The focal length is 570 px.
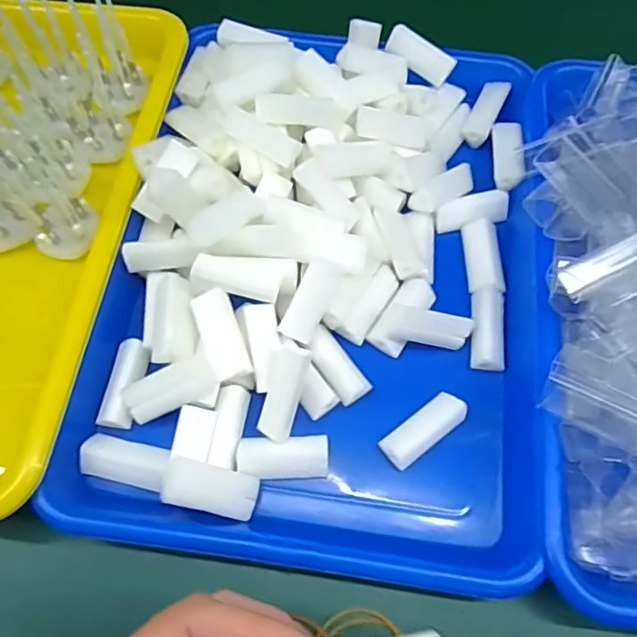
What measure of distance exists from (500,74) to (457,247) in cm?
12.8

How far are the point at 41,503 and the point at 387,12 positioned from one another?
1.930 m

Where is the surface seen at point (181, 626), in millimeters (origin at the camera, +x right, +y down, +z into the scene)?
(-46, 102, 189)

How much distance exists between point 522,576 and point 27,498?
0.225 m

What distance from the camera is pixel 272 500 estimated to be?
0.277m

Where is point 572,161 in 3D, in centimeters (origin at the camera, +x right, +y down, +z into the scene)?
(14.4, -8.9, 32.2)

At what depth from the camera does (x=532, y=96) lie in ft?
1.217

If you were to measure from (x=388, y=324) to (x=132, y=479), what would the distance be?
0.159m

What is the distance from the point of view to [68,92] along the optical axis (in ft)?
1.176

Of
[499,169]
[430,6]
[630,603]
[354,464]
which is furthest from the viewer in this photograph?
[430,6]

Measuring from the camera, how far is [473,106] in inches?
15.03

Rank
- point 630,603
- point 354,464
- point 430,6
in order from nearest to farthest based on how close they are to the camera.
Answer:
point 630,603 < point 354,464 < point 430,6

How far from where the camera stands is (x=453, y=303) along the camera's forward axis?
0.331 meters

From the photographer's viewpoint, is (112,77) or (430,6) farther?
(430,6)

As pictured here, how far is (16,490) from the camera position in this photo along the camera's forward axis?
25.5 cm

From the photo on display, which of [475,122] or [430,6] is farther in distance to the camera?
[430,6]

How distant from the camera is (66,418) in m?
0.277

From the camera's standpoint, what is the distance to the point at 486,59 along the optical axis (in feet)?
1.237

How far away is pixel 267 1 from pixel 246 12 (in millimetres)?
91

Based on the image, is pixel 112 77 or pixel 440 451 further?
pixel 112 77

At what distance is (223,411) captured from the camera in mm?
291

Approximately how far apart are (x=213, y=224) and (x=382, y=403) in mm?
132

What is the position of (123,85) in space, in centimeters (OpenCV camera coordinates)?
(-12.5, -15.0, 36.5)
